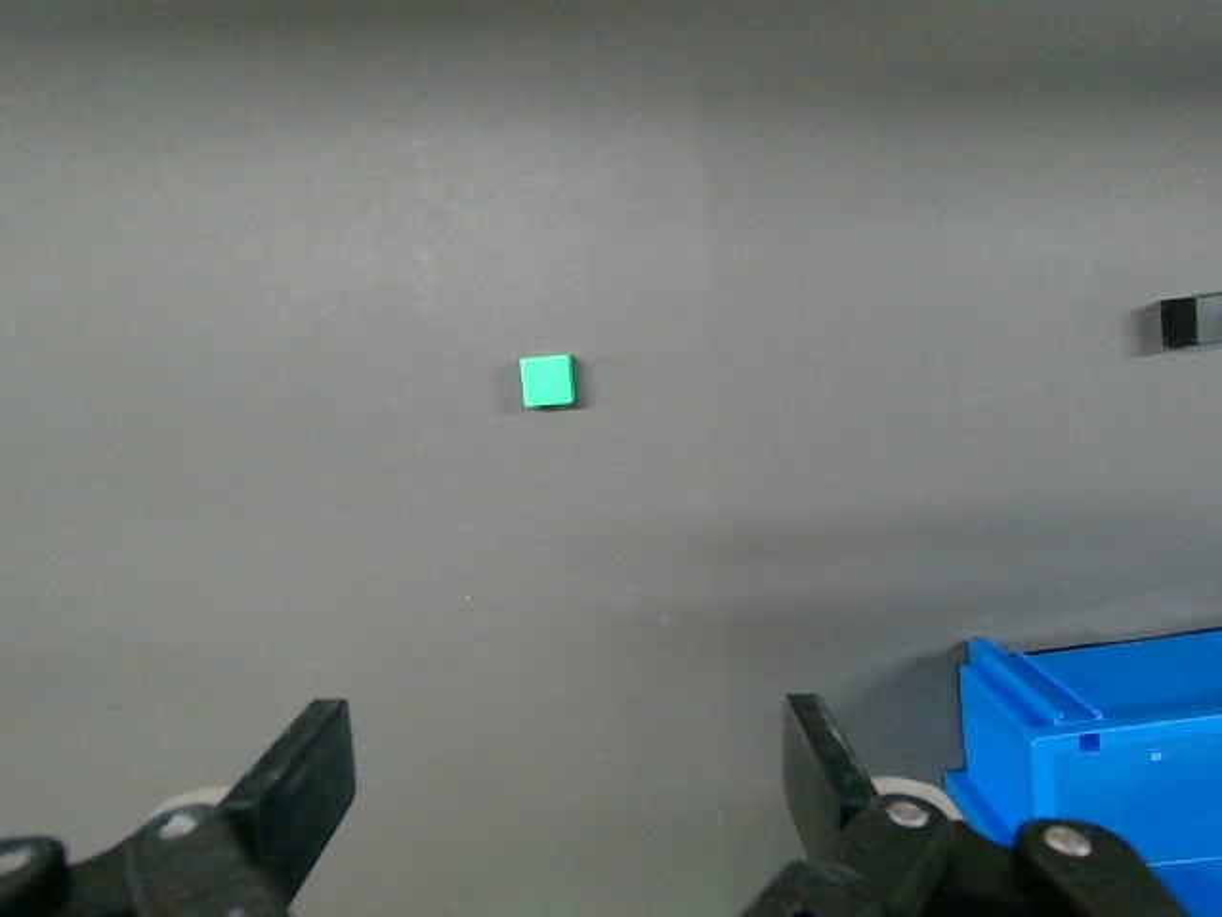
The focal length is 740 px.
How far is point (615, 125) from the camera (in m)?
0.537
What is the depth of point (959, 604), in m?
0.592
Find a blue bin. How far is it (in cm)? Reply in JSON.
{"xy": [1093, 734], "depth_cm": 44.5}
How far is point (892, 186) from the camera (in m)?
0.541
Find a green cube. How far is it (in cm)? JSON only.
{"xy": [548, 383], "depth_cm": 53.8}
